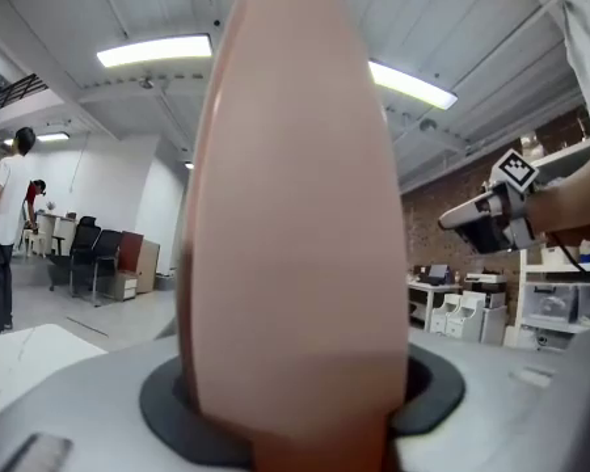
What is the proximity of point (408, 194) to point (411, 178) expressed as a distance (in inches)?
18.46

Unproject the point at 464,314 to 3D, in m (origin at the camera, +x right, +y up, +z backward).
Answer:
(1.731, -0.831, -1.577)

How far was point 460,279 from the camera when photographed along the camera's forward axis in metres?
2.264

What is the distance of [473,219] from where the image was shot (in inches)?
9.78

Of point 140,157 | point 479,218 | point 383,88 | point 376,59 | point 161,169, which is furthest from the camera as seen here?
point 161,169

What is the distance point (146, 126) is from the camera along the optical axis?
272.9 centimetres

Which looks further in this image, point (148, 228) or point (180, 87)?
point (148, 228)

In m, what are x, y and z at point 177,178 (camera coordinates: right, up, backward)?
(-2.577, 1.222, -3.869)

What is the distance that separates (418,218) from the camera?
10.939 feet

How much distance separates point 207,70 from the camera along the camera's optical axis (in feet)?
5.593

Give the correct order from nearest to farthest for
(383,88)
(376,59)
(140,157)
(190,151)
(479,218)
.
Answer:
(479,218) < (376,59) < (383,88) < (140,157) < (190,151)

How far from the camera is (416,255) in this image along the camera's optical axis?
329.4 cm

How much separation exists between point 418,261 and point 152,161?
5.060m

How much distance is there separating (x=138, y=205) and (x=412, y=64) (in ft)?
13.735

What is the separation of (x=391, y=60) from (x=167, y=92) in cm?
249.0

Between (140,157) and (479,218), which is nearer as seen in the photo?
(479,218)

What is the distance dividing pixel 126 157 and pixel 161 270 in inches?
90.85

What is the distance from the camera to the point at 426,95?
1.320 m

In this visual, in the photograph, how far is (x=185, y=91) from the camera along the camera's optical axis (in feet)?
5.879

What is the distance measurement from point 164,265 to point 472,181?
18.943 feet

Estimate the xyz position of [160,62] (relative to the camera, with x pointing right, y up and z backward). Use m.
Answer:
(-1.546, 1.931, -1.508)

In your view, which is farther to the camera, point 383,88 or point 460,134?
point 460,134

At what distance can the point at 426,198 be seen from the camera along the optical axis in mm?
3162
